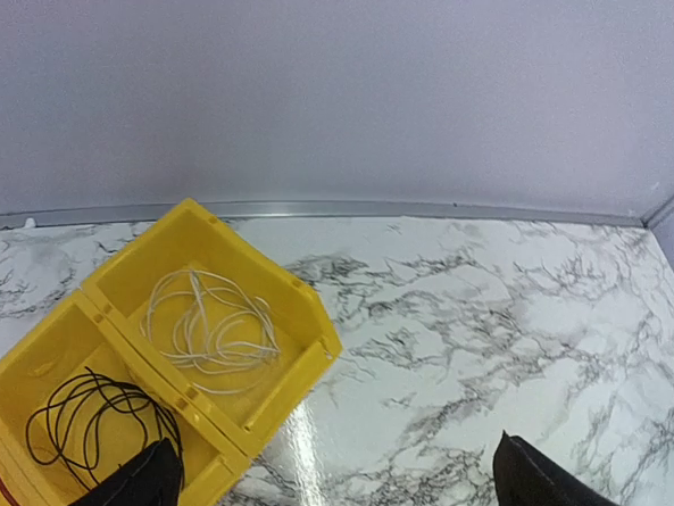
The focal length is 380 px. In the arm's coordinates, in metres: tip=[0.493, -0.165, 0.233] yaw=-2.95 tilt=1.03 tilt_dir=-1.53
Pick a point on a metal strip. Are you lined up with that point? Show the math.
Metal strip: pixel (307, 208)
Going straight down, the gripper lands at: (276, 482)
Offset right in the picture ≈ 0.019 m
Offset up in the picture ≈ 0.287 m
Picture right, in the arm's axes = (cos(yaw), sin(yaw)) = (cos(-2.95), sin(-2.95)) = (-0.982, -0.190)
Picture up, in the arm's axes = (-sin(yaw), cos(yaw)) = (0.190, -0.982)
Move = offset right × picture right + offset up × picture up = 0.019 × (-0.982, -0.190) + 0.287 × (0.190, -0.982) = (0.036, -0.285) m
Goal = tip + move = (0.493, -0.165) + (0.036, -0.285) = (0.529, -0.450) m
Distance to move = √(0.036² + (-0.285)²) = 0.287 m
Lined up (within 0.02 m)? 0.287 ≥ 0.02, so no
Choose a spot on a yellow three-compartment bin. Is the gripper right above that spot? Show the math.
Yellow three-compartment bin: pixel (94, 316)
Going straight down, the gripper lands at: (276, 482)
Offset right in the picture ≈ -0.144 m
Offset up in the picture ≈ 0.095 m
Picture right, in the arm's axes = (cos(yaw), sin(yaw)) = (cos(-2.95), sin(-2.95)) = (-0.982, -0.190)
Picture up, in the arm's axes = (-sin(yaw), cos(yaw)) = (0.190, -0.982)
Move = offset right × picture right + offset up × picture up = -0.144 × (-0.982, -0.190) + 0.095 × (0.190, -0.982) = (0.159, -0.066) m
Goal = tip + move = (0.493, -0.165) + (0.159, -0.066) = (0.652, -0.231) m
Distance to move = √(0.159² + (-0.066)²) = 0.172 m
Lined up (within 0.02 m)? 0.172 ≥ 0.02, so no
